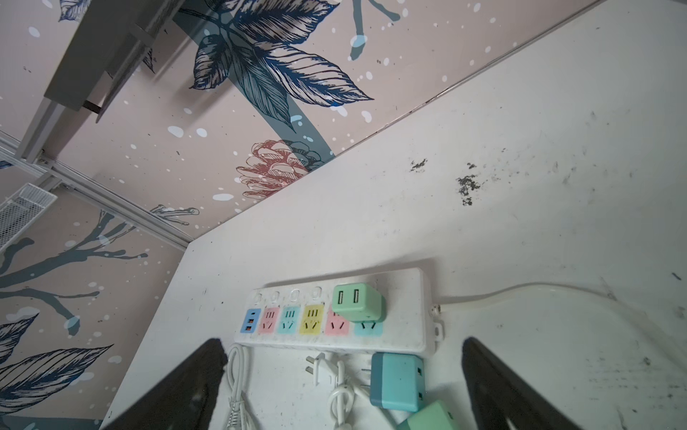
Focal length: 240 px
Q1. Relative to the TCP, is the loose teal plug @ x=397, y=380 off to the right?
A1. Yes

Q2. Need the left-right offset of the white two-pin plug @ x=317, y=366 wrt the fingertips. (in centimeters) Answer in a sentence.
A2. Taken left-right from the claw, the white two-pin plug @ x=317, y=366 is located 2.6 cm left.

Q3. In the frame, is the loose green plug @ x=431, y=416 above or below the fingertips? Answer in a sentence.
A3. The loose green plug @ x=431, y=416 appears below the fingertips in the frame.

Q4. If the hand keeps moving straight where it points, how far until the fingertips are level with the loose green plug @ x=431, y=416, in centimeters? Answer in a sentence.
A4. Moving straight along its axis, the tool tip reaches the level of the loose green plug @ x=431, y=416 after 4.1 cm.

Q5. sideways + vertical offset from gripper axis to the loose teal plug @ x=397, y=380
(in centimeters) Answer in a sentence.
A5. The sideways and vertical offset from the gripper's axis to the loose teal plug @ x=397, y=380 is 5.2 cm right and 14.0 cm down.

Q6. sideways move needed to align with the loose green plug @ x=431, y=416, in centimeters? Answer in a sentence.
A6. Lining my fingers up with the loose green plug @ x=431, y=416 takes a sideways move of 7.3 cm right.

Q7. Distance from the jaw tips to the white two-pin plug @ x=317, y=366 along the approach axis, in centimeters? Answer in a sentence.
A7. The along-axis distance from the fingertips to the white two-pin plug @ x=317, y=366 works out to 10.7 cm.

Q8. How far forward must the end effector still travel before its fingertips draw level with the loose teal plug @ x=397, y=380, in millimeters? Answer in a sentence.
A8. Along where the gripper points, the separation between its tips and the loose teal plug @ x=397, y=380 is 69 mm.

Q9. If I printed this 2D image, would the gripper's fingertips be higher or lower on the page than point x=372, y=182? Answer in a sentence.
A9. In the 2D image, the gripper's fingertips appear lower than point x=372, y=182.

